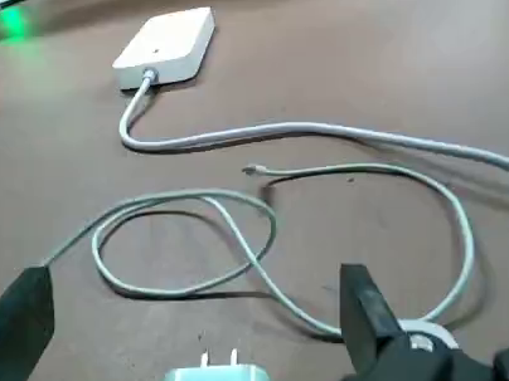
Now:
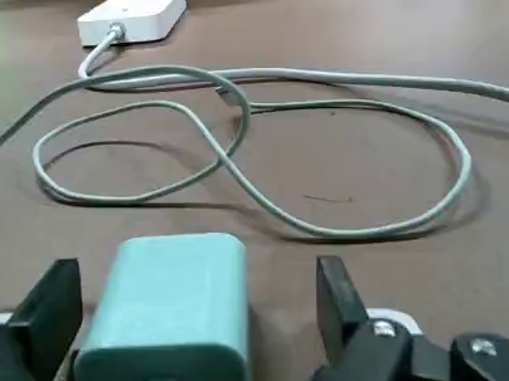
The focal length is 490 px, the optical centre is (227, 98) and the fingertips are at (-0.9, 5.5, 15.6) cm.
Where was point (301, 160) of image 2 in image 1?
[324, 241]
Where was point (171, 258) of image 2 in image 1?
out of view
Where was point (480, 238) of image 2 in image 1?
[483, 335]
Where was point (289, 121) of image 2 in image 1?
[312, 189]
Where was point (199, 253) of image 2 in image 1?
out of view
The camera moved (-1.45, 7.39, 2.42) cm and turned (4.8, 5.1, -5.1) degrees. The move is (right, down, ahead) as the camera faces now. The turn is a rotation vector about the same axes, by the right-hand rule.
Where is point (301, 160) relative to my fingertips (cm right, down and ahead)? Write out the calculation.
Same point in image 1: (324, 241)
Lens distortion: small
Without the rotation = (324, 241) rotated by (-4.8, -5.1, 5.1) degrees = (266, 291)
Disparity in y = 291 - 160 = 131 px
Pixels from centre = 291 - 98 = 193 px
Depth = (focal length * move down - pixels from centre * move ahead) / disparity = (490 * 7.39 - 193 * 2.42) / 131 = (3621.1 - 467.06) / 131 = 3154.04 / 131 = 24.1 cm
Right of the camera = (x - centre x) * depth / focal length = (301 - 227) * 24.1 / 490 = 3.6 cm
Down from the camera = (y - centre y) * depth / focal length = (160 - 98) * 24.1 / 490 = 3.0 cm
Offset = (right, down, depth) - fingertips = (3.6, 3.0, 24.1) - (-0.9, 5.5, 15.6) = (4.5, -2.5, 8.5) cm
Between the fingers? no
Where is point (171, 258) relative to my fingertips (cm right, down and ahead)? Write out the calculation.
Same point in image 1: out of view, so can't triangulate
Depth by eye ≈ 14.2 cm
Right of the camera = (x - centre x) * depth / focal length = (171 - 227) * 14.2 / 490 = -1.6 cm
Down from the camera = (y - centre y) * depth / focal length = (258 - 98) * 14.2 / 490 = 4.6 cm
Offset = (right, down, depth) - fingertips = (-1.6, 4.6, 14.2) - (-0.9, 5.5, 15.6) = (-0.7, -0.9, -1.4) cm
Between the fingers? yes
